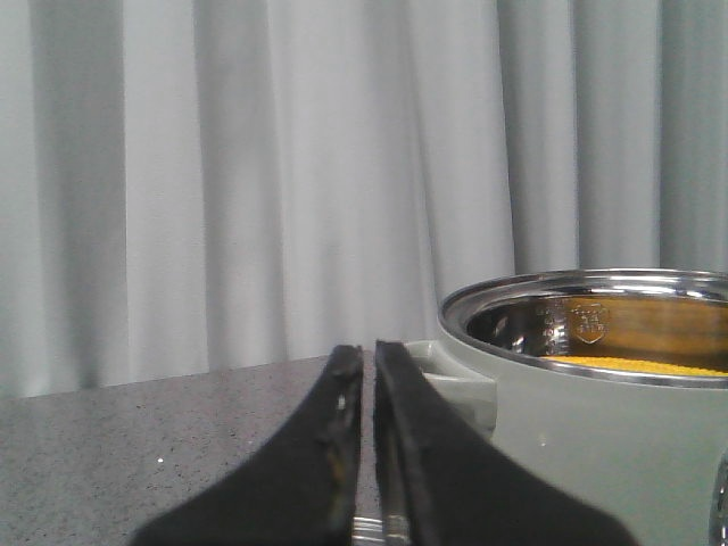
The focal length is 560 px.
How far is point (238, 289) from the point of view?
0.70 m

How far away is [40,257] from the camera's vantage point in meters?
0.63

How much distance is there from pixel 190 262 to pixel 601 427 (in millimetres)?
529

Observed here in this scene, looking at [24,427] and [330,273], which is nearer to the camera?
[24,427]

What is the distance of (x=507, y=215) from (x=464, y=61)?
8.02 inches

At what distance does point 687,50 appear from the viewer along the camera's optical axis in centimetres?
80.4

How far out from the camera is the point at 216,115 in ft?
2.19

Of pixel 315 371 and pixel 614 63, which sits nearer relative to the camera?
pixel 315 371

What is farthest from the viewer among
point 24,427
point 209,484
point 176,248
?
point 176,248

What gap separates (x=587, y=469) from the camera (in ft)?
0.83

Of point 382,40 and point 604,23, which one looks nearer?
point 382,40

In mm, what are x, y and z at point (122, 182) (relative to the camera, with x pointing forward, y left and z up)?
(665, 286, 80)

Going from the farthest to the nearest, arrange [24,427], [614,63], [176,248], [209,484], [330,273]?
[614,63] > [330,273] > [176,248] > [24,427] > [209,484]

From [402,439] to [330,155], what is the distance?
2.080 feet

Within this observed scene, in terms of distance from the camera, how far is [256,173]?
0.69m

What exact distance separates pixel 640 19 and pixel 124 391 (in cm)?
80.5

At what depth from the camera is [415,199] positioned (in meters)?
0.72

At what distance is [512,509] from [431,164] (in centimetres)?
68.9

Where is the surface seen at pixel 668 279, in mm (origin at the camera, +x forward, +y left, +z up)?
(425, -228, -22)

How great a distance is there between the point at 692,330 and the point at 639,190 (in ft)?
1.42

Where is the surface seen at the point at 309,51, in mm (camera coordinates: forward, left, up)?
(674, 66, 238)

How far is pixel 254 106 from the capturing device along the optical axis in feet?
2.26

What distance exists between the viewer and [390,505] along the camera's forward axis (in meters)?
0.09
